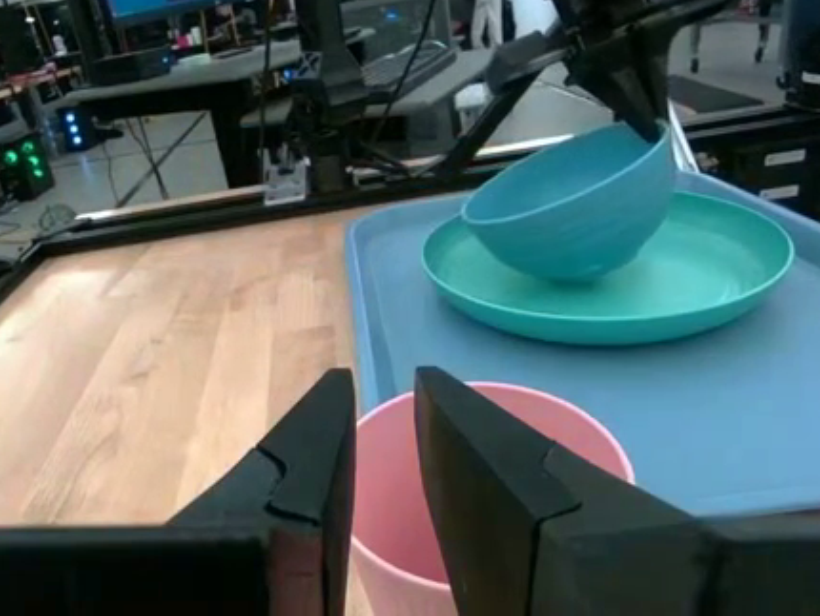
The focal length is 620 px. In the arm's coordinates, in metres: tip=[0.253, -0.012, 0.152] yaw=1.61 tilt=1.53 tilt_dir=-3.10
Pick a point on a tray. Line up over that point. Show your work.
Tray: pixel (761, 412)
Where the gripper would land: below the picture
Gap right in the picture ≈ 0.198 m
Gap up in the picture ≈ 0.174 m
Picture right, in the arm's axes = (cos(yaw), sin(yaw)) = (cos(1.61), sin(1.61)) = (-0.039, 0.999)
Picture up, in the arm's axes = (-sin(yaw), cos(yaw)) = (-0.999, -0.039)
Move = gap right * picture right + gap up * picture up = 0.198 * (-0.039, 0.999) + 0.174 * (-0.999, -0.039) = (-0.182, 0.191) m
New position = tip + move = (0.253, -0.012) + (-0.182, 0.191) = (0.071, 0.179) m
Distance to move = sqrt((-0.182)^2 + 0.191^2) = 0.264 m
Lined up to begin with (within 0.02 m)? 0.264 >= 0.02, so no
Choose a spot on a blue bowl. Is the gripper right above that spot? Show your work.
Blue bowl: pixel (567, 214)
Where the gripper would land: below the picture
Gap right in the picture ≈ 0.140 m
Gap up in the picture ≈ 0.291 m
Picture right, in the arm's axes = (cos(yaw), sin(yaw)) = (cos(1.61), sin(1.61)) = (-0.039, 0.999)
Picture up, in the arm's axes = (-sin(yaw), cos(yaw)) = (-0.999, -0.039)
Move = gap right * picture right + gap up * picture up = 0.140 * (-0.039, 0.999) + 0.291 * (-0.999, -0.039) = (-0.296, 0.129) m
New position = tip + move = (0.253, -0.012) + (-0.296, 0.129) = (-0.043, 0.117) m
Distance to move = sqrt((-0.296)^2 + 0.129^2) = 0.323 m
Lined up (within 0.02 m)? 0.323 >= 0.02, so no
